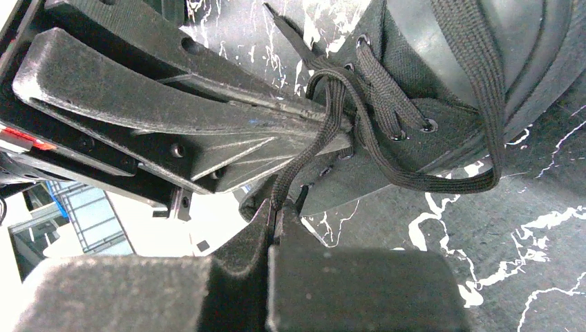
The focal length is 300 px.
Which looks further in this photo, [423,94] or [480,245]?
[480,245]

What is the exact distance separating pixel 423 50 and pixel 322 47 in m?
0.115

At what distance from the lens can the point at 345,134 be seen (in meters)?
0.146

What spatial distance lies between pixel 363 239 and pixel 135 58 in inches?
8.69

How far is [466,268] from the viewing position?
190 mm

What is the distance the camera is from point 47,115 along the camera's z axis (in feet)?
0.309

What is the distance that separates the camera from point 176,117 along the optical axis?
0.110 m

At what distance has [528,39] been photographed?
8.9cm

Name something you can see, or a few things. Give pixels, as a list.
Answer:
- lace (314,148)

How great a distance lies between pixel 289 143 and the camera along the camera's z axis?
0.140 metres

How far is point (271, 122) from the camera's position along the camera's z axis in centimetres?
12.8

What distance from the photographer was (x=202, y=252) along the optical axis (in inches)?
34.85

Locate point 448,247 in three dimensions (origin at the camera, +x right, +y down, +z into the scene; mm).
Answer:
(101, 51, 195)

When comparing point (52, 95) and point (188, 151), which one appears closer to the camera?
point (52, 95)

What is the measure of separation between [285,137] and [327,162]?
0.043m

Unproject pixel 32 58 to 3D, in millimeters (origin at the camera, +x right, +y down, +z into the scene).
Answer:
(-75, -32, 85)

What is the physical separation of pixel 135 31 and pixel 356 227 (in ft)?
0.715

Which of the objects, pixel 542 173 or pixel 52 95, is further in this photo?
pixel 542 173
